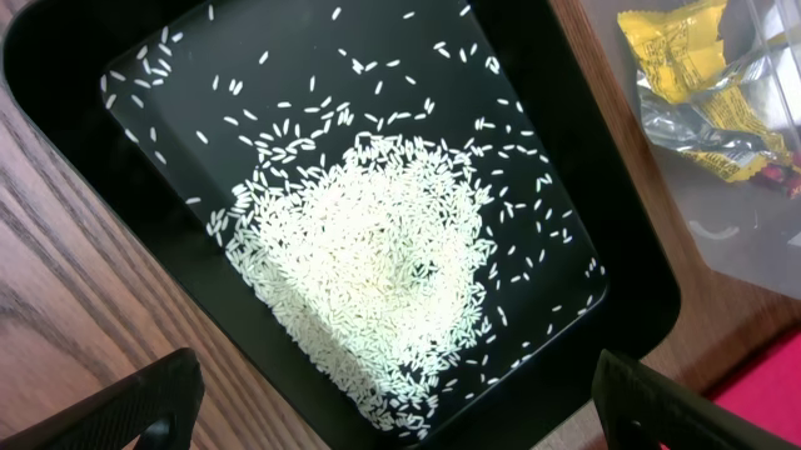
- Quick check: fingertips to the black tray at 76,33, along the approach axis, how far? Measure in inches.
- I'd say 3.5 inches.
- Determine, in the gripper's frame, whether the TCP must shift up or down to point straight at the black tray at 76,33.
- Move up.
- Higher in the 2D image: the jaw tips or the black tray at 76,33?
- In the 2D image, the black tray at 76,33 appears higher than the jaw tips.
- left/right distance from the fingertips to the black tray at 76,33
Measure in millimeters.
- It's 116 millimeters left.
